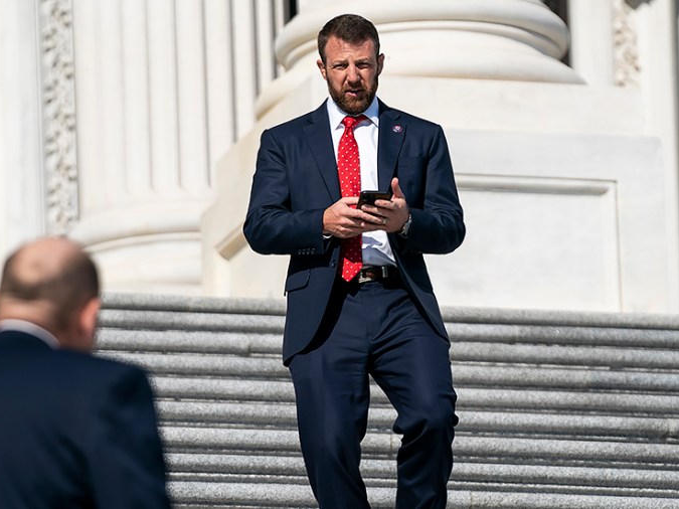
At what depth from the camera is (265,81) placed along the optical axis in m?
26.6

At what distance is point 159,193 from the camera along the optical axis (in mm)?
25856

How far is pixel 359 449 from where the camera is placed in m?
11.3

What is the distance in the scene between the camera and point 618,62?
2574cm

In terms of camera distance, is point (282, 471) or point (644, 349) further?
point (644, 349)

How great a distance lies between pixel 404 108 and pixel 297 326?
7.97 meters

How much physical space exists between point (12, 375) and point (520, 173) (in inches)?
495

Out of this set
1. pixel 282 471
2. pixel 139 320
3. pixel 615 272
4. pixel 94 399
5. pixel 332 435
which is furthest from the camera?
pixel 615 272

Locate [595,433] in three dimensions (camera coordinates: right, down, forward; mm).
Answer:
(1032, 721, 15257)

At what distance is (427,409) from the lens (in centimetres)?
1114

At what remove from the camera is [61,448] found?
22.2ft

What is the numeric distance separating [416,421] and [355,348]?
14.1 inches

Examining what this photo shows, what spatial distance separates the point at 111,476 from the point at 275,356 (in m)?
9.51

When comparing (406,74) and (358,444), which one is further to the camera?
(406,74)

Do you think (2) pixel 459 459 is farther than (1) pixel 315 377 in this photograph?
Yes

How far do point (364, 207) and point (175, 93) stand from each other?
1497 centimetres

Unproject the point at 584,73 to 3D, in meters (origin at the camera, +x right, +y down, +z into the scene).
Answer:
(1.67, -1.23, 25.63)

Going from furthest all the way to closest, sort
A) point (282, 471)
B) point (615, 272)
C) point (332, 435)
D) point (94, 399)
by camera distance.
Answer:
point (615, 272), point (282, 471), point (332, 435), point (94, 399)

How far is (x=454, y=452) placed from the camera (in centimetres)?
1446

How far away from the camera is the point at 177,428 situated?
14.5 m

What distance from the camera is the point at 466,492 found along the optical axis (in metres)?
13.7

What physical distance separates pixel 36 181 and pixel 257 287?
302 inches

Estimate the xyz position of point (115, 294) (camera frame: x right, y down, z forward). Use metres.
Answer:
(-1.00, 0.18, 16.83)
